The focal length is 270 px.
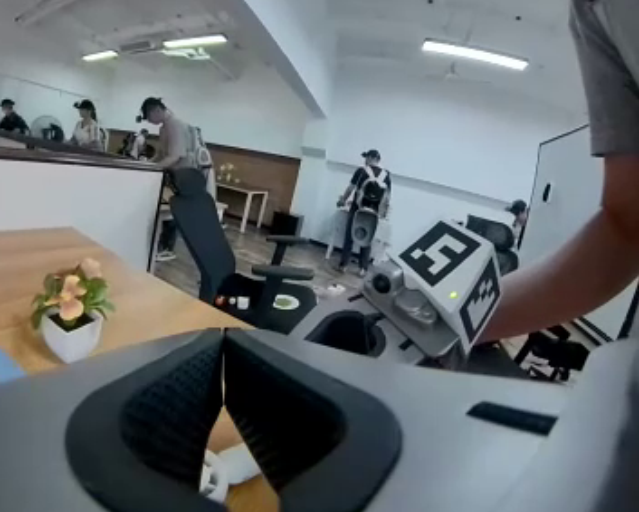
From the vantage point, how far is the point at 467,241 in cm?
22.6

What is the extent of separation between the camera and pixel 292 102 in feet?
13.843

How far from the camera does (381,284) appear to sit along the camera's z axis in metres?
0.256

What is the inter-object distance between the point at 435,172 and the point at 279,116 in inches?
105.27

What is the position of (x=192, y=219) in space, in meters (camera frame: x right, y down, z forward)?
(-0.580, -0.156, 1.172)

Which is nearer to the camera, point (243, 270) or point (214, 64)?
point (243, 270)

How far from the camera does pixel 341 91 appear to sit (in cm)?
401.6

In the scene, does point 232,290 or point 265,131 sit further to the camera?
point 265,131

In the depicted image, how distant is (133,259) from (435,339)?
4.151ft

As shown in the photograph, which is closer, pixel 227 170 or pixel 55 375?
pixel 55 375

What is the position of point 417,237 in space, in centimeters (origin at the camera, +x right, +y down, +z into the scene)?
(8.9, -1.4, 26.1)

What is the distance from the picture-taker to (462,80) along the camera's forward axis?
151.49 inches

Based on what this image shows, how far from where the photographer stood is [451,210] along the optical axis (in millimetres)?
4379

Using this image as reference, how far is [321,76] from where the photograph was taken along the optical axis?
3.172 meters

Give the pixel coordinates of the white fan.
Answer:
(228, 469)

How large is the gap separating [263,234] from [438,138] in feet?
10.419

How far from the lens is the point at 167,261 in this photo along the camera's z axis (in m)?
2.606
